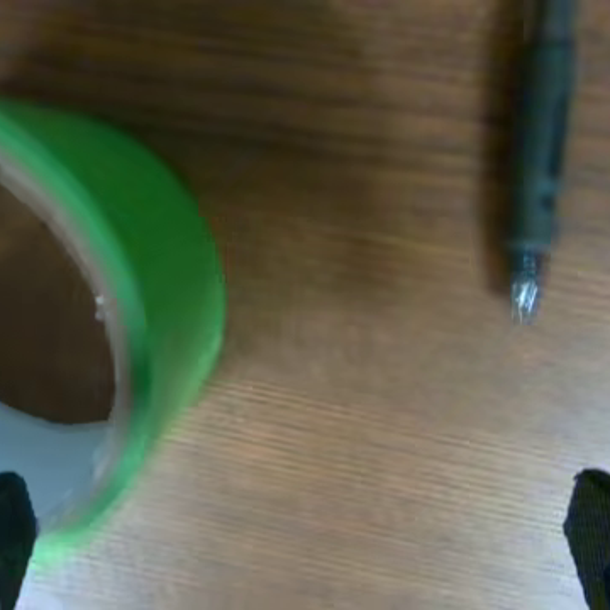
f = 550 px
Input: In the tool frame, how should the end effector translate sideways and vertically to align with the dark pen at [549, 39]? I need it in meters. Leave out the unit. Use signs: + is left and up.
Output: (-0.052, 0.072)
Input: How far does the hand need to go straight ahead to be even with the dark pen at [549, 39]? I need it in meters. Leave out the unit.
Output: 0.059
